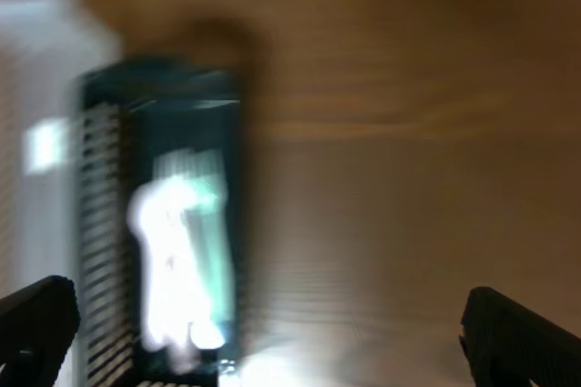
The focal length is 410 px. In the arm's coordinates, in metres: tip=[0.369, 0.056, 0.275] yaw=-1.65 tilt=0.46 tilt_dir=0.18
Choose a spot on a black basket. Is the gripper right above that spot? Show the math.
Black basket: at (159, 103)
Where the gripper would land: (306, 206)
Offset right in the picture ≈ -0.140 m
Offset up in the picture ≈ 0.095 m
Picture right, in the arm's axes = (cos(yaw), sin(yaw)) = (cos(-1.65), sin(-1.65)) = (-0.079, -0.997)
Picture up, in the arm's axes = (-sin(yaw), cos(yaw)) = (0.997, -0.079)
Move = offset right × picture right + offset up × picture up = -0.140 × (-0.079, -0.997) + 0.095 × (0.997, -0.079) = (0.106, 0.132) m
Goal = tip + move = (0.369, 0.056) + (0.106, 0.132) = (0.475, 0.188) m
Length of the move = √(0.106² + 0.132²) = 0.169 m
Lined up (within 0.02 m)? 0.169 ≥ 0.02, so no
